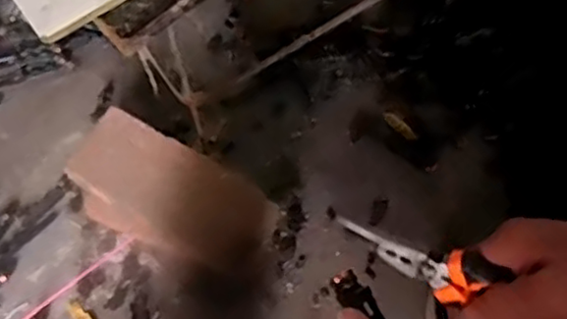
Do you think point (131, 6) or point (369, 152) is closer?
point (131, 6)

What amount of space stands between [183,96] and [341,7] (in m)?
0.331

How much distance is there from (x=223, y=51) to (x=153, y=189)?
27.5cm

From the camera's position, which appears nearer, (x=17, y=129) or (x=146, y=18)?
(x=146, y=18)

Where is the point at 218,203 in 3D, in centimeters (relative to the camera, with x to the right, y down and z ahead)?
(-7.1, 4.8, 75.3)

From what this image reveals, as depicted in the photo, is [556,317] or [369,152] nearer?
[556,317]

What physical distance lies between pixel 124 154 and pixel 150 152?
0.030 metres

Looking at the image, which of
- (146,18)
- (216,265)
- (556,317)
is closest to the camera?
(556,317)

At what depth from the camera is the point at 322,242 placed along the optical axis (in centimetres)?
83.0

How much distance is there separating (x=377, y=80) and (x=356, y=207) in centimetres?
17.0

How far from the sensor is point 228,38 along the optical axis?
0.954 metres

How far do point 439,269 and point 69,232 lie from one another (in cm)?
58.0

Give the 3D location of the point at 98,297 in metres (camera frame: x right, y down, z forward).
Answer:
(-0.216, 0.162, 0.812)

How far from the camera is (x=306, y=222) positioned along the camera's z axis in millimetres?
842

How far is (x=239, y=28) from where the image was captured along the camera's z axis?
953mm

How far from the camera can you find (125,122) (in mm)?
807

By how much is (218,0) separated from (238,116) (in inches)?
6.53

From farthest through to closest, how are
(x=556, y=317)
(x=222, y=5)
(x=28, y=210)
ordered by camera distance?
(x=222, y=5), (x=28, y=210), (x=556, y=317)

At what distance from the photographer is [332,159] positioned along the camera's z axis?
3.059 ft

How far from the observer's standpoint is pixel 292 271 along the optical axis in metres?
0.818

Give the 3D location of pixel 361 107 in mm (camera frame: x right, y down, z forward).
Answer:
(103, -69, 908)

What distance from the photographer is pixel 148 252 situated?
0.826 m

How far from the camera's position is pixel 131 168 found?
0.773m
